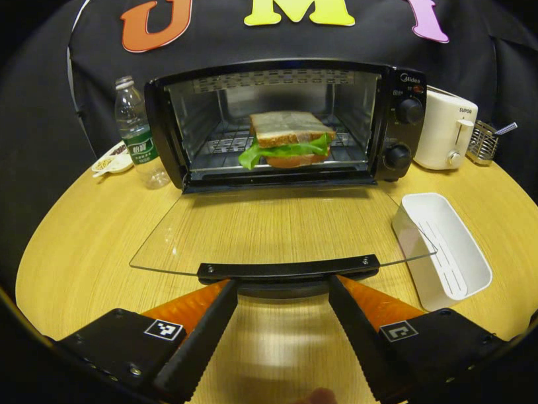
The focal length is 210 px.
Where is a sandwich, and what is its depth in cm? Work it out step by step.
Position in the image: (292, 137)
Opposite edges: (253, 140), (333, 138)
Span in pixels = sqrt((333 - 253)^2 + (140 - 138)^2) = 80 px
True span ≈ 9.4 cm
Depth = focal length * true span / span in pixels = 210 * 9.4 / 80 = 24.7 cm
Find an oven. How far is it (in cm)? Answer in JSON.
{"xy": [362, 98], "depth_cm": 24.1}
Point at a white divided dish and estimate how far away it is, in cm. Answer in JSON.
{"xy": [451, 274], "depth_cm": 15.8}
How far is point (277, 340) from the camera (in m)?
0.137
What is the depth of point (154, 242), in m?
0.222
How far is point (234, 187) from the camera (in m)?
0.273
